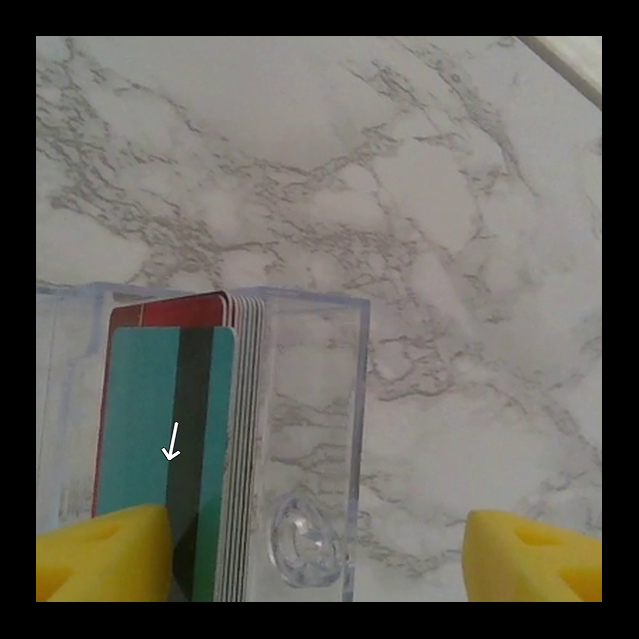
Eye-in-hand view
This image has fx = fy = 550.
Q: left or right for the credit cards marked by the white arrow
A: Left.
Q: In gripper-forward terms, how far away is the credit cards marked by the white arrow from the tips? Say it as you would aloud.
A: One centimetre.
